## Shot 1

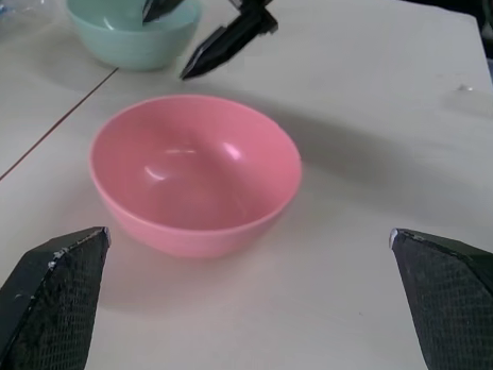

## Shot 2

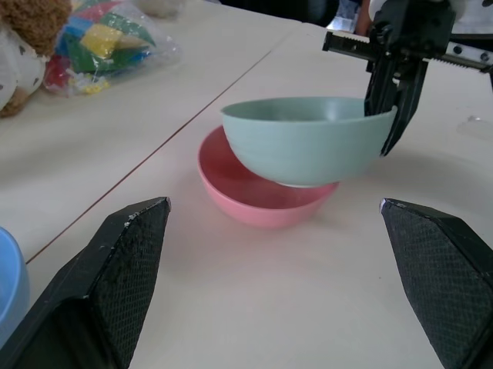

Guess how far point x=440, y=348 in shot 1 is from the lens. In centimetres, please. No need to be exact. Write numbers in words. eight centimetres
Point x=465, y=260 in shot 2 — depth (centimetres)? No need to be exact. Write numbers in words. six centimetres
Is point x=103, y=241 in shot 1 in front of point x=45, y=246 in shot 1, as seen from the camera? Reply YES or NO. NO
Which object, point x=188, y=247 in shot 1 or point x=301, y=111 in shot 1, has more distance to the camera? point x=301, y=111 in shot 1
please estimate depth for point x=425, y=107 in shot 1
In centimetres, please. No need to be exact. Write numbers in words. forty-three centimetres
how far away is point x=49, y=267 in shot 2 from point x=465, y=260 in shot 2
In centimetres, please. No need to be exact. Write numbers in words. twenty-six centimetres
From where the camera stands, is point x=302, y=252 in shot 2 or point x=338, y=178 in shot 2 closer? point x=338, y=178 in shot 2
